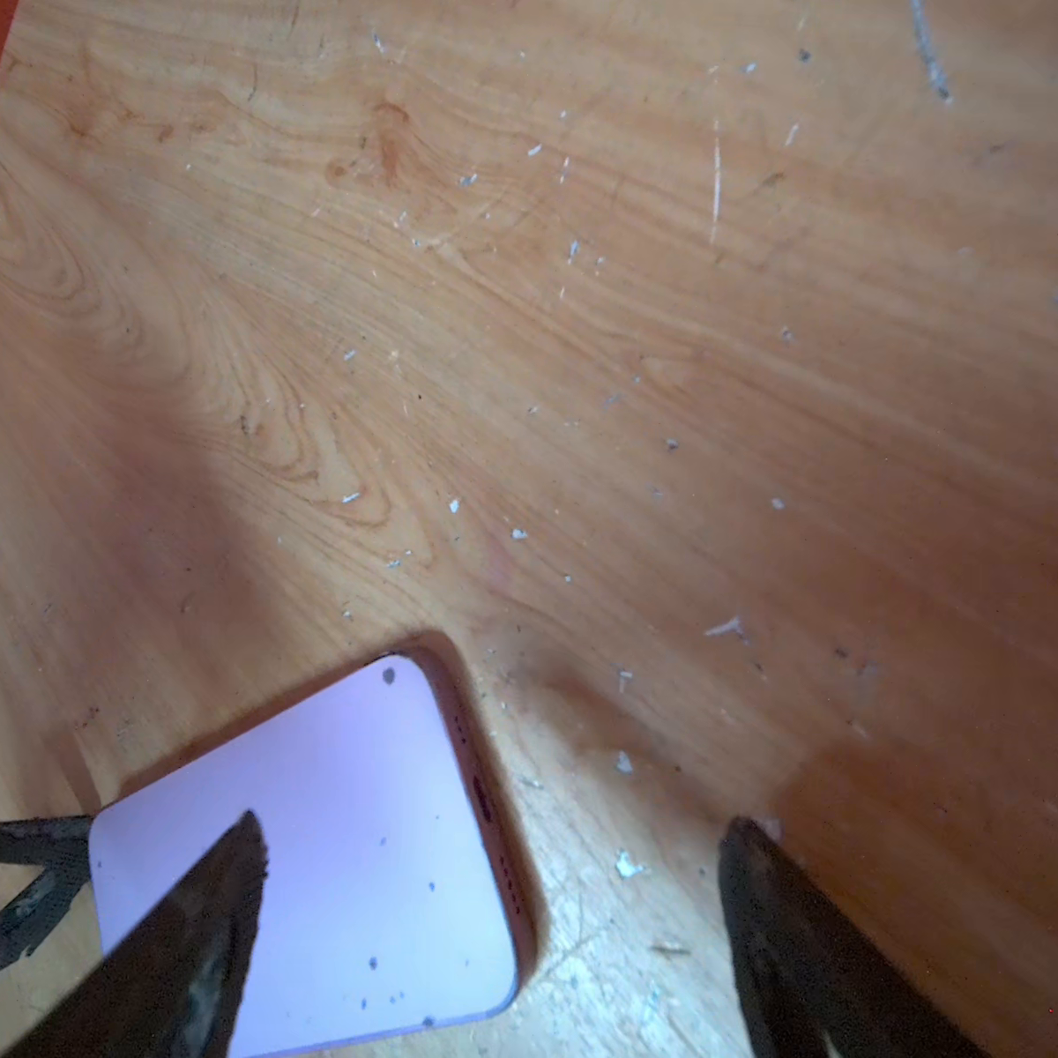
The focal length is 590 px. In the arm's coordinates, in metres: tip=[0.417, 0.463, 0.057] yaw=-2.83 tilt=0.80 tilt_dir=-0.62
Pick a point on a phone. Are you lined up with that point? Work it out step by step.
Phone: pixel (396, 931)
Spot straight below the gripper: (567, 796)
Gap right in the picture ~ -0.038 m
Gap up in the picture ~ -0.031 m
Picture right, in the arm's axes = (cos(yaw), sin(yaw)) = (cos(-2.83), sin(-2.83)) = (-0.952, -0.307)
Picture up, in the arm's axes = (-sin(yaw), cos(yaw)) = (0.307, -0.952)
Move = gap right * picture right + gap up * picture up = -0.038 * (-0.952, -0.307) + (-0.031) * (0.307, -0.952) = (0.027, 0.041) m
Goal = tip + move = (0.417, 0.463) + (0.027, 0.041) = (0.444, 0.504) m
Length of the move = sqrt(0.027**2 + 0.041**2) = 0.049 m
Lined up (within 0.02 m)? 0.049 >= 0.02, so no
